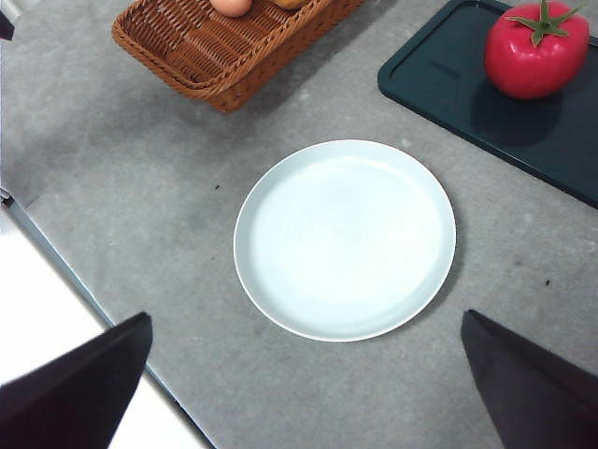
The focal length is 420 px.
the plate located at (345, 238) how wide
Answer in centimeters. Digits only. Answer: 18.4
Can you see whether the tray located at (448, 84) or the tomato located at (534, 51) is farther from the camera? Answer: tray
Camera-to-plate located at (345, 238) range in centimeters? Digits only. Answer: 36.4
